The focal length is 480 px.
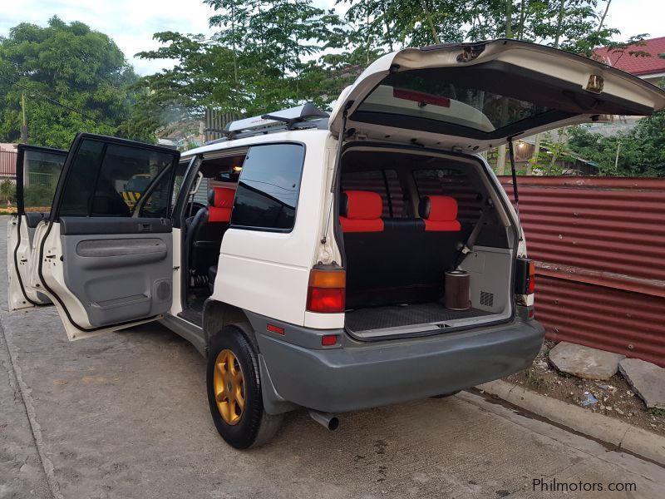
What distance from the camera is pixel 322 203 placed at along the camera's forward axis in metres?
2.54

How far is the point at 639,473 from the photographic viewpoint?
2996 millimetres

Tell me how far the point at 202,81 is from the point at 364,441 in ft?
35.5

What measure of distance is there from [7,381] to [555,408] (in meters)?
4.44

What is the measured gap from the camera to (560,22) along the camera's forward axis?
682 cm

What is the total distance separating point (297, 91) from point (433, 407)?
6.80 metres

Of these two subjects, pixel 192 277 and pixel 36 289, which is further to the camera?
pixel 192 277

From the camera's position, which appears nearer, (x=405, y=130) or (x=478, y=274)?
(x=405, y=130)

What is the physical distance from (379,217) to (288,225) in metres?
0.81

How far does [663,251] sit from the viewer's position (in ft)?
13.0

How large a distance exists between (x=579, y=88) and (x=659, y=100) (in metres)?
0.66

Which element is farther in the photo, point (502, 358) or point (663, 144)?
point (663, 144)

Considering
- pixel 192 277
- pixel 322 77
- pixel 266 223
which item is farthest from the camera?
pixel 322 77

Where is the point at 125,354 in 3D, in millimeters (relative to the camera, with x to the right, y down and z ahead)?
(-2030, 1029, 4684)

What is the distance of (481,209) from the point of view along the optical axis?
146 inches

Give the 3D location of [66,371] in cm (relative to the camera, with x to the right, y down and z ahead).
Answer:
(-233, 107, 419)

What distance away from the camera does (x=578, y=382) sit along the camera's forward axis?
13.2ft

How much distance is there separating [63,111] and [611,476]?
43670mm

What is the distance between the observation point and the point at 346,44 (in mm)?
8781

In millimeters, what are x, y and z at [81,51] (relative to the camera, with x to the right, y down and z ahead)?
(-24069, -18898, 45812)

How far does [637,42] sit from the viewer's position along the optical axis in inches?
285

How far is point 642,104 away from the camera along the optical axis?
2633 mm

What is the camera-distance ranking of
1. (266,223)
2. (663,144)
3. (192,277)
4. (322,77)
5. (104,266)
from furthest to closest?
(663,144) → (322,77) → (192,277) → (104,266) → (266,223)
